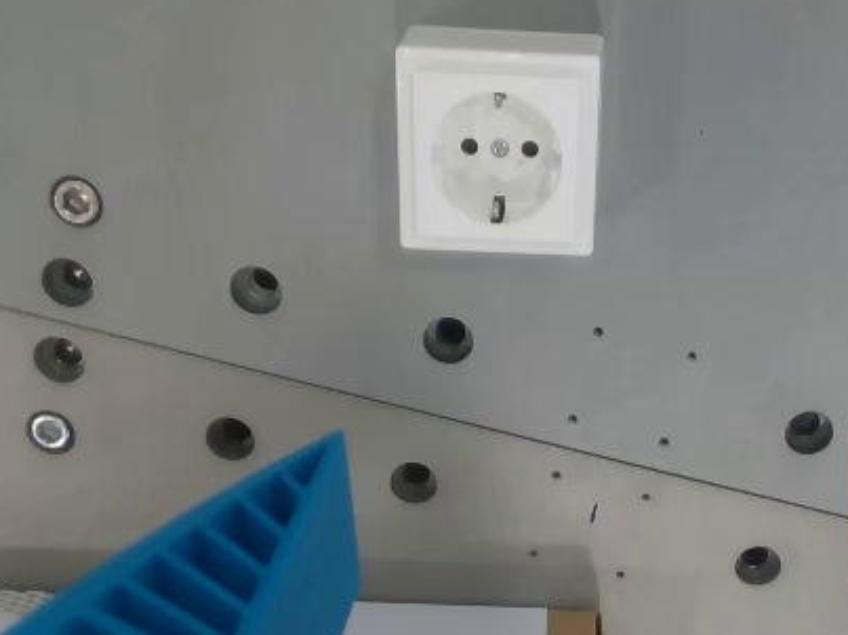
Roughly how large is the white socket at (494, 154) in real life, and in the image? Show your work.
Actual span ~ 6.7 cm
Edges: (491, 252), (499, 33)
Span in the image = sqrt((499 - 491)**2 + (252 - 33)**2) = 219 px
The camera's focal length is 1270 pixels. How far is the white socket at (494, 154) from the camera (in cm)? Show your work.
Depth = focal length * actual span / span in the image = 1270 * 6.7 / 219 = 38.9 cm
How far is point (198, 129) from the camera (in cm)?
43.4
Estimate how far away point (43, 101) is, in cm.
43.0
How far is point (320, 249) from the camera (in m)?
0.452
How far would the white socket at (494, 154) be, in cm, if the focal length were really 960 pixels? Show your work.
Depth = focal length * actual span / span in the image = 960 * 6.7 / 219 = 29.4 cm
